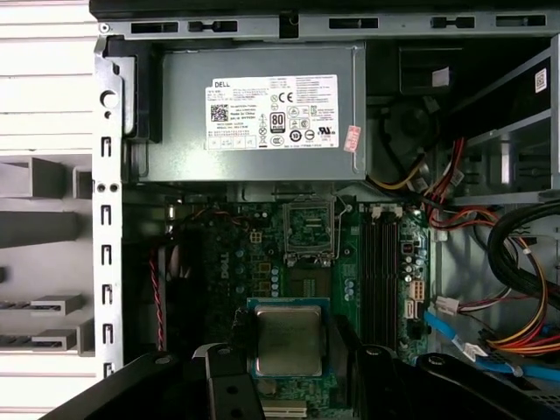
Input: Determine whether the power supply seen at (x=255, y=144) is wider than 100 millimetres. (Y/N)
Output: N
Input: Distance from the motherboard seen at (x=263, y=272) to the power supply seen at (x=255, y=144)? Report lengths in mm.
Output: About 172 millimetres.
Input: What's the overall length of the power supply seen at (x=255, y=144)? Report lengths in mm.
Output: I'd guess 119 millimetres.
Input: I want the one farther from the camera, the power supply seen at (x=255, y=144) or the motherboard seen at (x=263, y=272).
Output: It would be the motherboard.
